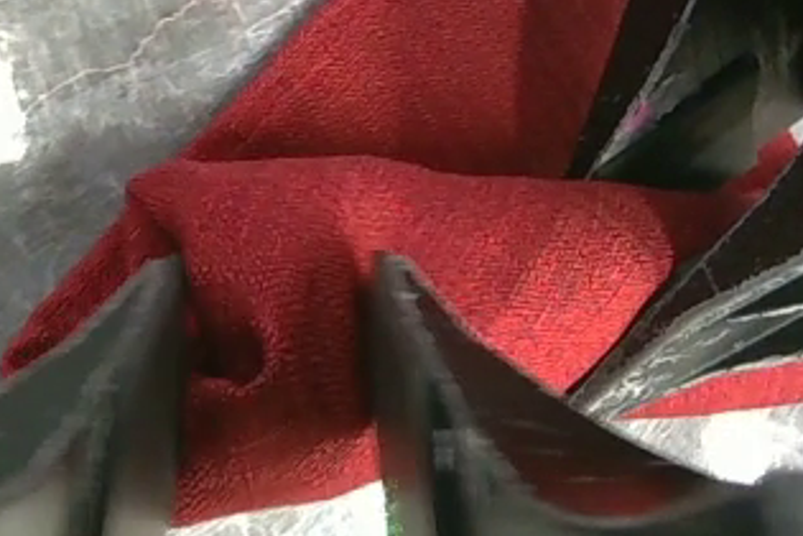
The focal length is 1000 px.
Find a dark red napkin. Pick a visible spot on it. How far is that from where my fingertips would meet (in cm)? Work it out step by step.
Where the fingertips would meet: pixel (276, 282), depth ≈ 14.9 cm
Dark red napkin: pixel (411, 126), depth ≈ 20.1 cm
Forward = object depth − fingertip depth = 20.1 − 14.9 = 5.2 cm
Right of the fingertips ≈ 2.7 cm
Down from the fingertips ≈ -2.5 cm
Total distance = √(forward² + right² + down²) = √(5.2² + 2.7² + (-2.5)²) = 6.4 cm
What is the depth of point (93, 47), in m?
0.165
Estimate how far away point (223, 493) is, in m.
0.145
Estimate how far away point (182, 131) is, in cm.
17.7
